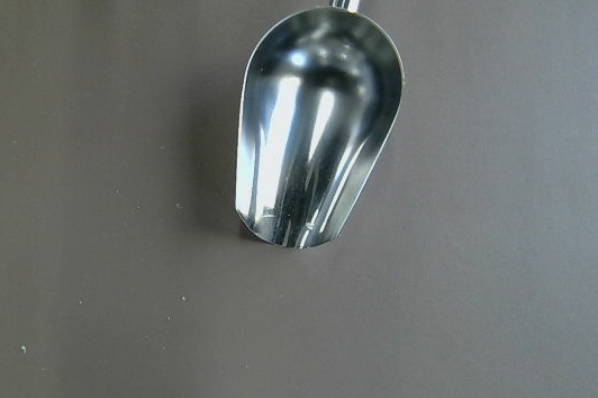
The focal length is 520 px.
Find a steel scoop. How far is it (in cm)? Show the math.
Position in the image: (324, 73)
Endpoints: (241, 98), (394, 119)
Size in pixels = √((394 − 241)² + (119 − 98)²) = 154 px
Actual size ≈ 9.4 cm
Distance from the camera = focal length × actual size / size in pixels = 520 × 9.4 / 154 = 31.7 cm
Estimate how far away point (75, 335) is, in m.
0.347
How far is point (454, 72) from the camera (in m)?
0.351
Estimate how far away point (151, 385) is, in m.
0.341
